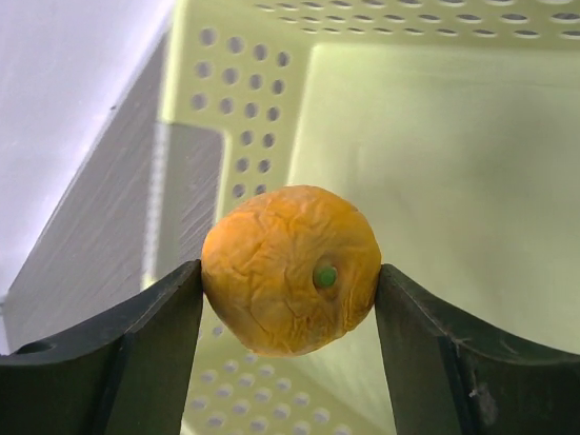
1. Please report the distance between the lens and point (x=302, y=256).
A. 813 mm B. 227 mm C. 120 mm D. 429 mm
C
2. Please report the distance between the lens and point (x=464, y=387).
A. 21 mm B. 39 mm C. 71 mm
C
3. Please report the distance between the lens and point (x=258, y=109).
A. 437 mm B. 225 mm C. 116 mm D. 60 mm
B
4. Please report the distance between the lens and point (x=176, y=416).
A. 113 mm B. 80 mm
A
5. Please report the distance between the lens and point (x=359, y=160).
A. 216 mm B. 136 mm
A
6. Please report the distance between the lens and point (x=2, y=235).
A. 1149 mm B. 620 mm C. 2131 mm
B
